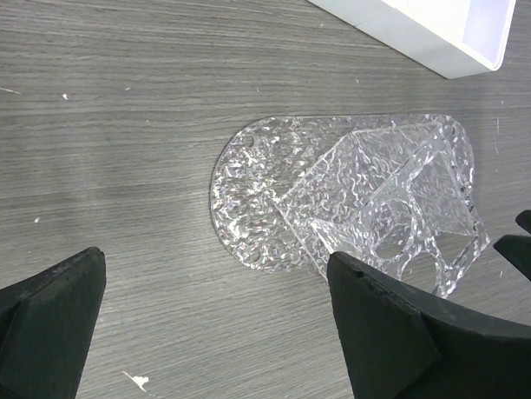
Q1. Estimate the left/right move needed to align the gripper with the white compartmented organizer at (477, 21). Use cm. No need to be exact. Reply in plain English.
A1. The TCP must translate sideways to align with the white compartmented organizer at (477, 21), by 24 cm to the right.

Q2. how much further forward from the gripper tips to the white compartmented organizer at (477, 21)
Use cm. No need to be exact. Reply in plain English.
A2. Counting only the direction the gripper points, the white compartmented organizer at (477, 21) is ahead of the jaw tips by 27 cm.

